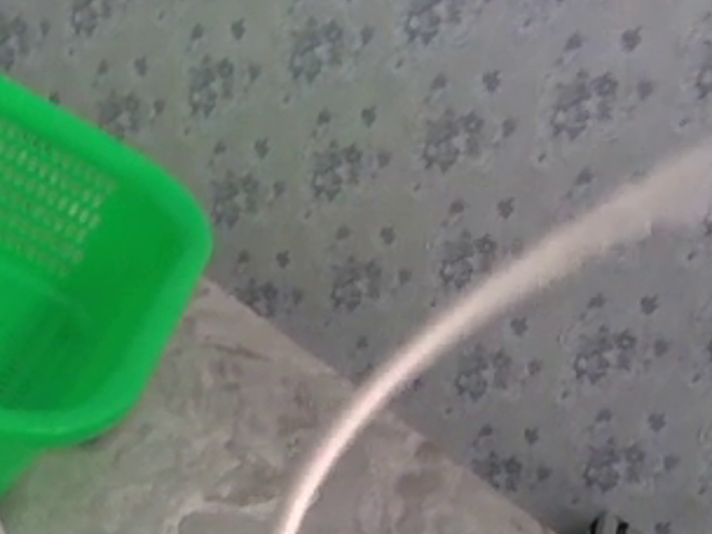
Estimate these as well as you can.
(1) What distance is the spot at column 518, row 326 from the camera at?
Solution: About 68.8 centimetres
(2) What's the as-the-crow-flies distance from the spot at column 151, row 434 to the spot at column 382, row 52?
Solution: About 31.7 centimetres
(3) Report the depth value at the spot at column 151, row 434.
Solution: About 50.1 centimetres
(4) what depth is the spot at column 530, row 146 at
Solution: About 65.2 centimetres
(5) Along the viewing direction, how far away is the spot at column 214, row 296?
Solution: About 65.6 centimetres
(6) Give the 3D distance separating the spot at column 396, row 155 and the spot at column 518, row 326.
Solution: About 15.1 centimetres
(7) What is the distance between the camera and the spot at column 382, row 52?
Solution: About 66.2 centimetres
